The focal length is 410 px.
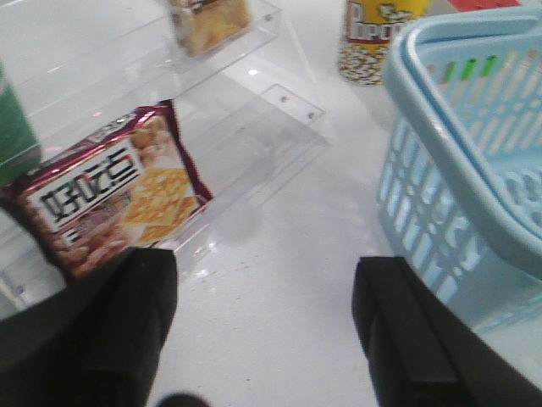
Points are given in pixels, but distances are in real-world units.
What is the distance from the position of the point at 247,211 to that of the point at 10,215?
0.697ft

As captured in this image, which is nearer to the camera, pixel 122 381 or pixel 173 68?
pixel 122 381

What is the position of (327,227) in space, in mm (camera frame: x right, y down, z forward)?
(57, 44, 425)

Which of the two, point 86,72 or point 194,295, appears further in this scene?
point 86,72

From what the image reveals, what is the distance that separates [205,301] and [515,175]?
0.362 metres

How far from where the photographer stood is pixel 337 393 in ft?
1.082

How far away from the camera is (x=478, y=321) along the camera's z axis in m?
0.314

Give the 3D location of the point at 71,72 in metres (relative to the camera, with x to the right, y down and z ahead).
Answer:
(-0.274, -0.153, 0.573)

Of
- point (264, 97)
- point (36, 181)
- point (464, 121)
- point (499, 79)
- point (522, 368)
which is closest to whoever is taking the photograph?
point (36, 181)

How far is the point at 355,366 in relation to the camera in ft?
1.124

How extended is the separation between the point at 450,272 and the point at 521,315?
0.238ft

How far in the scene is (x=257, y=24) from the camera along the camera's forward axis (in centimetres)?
44.4

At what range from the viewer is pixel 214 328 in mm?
359

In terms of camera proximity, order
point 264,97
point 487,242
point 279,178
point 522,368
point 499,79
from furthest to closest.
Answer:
point 264,97
point 279,178
point 499,79
point 522,368
point 487,242

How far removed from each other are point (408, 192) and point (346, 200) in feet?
0.351

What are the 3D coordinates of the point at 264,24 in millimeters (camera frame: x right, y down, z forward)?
(-8, -174, 452)

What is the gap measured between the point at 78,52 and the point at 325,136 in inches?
15.21

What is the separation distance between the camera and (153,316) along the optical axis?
0.091 m

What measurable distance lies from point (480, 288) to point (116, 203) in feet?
0.902

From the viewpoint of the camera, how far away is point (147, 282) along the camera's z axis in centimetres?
9.8

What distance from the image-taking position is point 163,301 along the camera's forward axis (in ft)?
0.330

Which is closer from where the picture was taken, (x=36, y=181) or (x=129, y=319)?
(x=129, y=319)

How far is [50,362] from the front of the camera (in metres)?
0.069
